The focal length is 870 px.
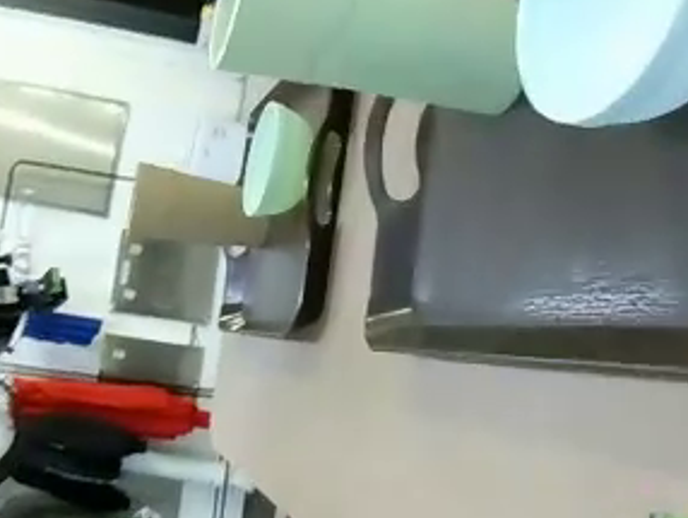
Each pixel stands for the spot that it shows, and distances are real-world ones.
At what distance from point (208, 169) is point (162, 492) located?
173.4 centimetres

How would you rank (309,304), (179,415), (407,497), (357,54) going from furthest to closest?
(179,415) → (309,304) → (407,497) → (357,54)

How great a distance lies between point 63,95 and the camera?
438.7 centimetres

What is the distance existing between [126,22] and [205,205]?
386.8 centimetres

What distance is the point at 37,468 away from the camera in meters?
4.22

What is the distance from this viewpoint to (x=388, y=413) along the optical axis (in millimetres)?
576

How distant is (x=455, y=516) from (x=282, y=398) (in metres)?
0.41

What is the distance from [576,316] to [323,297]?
0.40 meters

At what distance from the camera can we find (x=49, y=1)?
14.302 ft

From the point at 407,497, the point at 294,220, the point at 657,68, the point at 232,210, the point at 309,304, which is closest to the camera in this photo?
the point at 657,68

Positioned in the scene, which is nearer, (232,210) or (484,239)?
(484,239)

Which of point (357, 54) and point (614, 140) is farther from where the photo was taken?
point (357, 54)

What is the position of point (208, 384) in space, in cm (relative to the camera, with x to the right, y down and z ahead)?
(-73.8, 67.2, 465.9)

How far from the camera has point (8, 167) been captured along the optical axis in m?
4.29

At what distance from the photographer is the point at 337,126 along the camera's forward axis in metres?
0.78

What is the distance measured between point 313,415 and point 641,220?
458 millimetres

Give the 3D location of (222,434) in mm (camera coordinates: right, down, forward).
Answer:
(-159, 227, 1113)

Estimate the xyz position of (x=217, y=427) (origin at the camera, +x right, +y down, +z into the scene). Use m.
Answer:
(-0.169, 0.223, 1.143)

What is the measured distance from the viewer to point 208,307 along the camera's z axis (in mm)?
4646

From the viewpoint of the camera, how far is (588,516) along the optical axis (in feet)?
1.13

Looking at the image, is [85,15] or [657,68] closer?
[657,68]

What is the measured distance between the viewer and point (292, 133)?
0.80 metres

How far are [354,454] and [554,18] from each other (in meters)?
0.39
